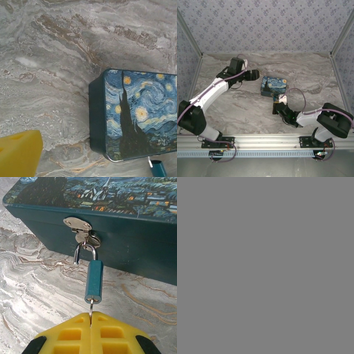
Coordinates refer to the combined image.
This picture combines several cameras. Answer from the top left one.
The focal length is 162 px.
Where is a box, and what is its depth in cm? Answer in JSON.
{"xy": [146, 111], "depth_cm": 25.0}
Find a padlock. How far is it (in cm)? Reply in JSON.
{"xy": [159, 169], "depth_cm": 25.3}
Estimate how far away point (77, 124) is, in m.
0.28
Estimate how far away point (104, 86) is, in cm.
23.0
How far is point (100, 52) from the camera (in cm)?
32.9
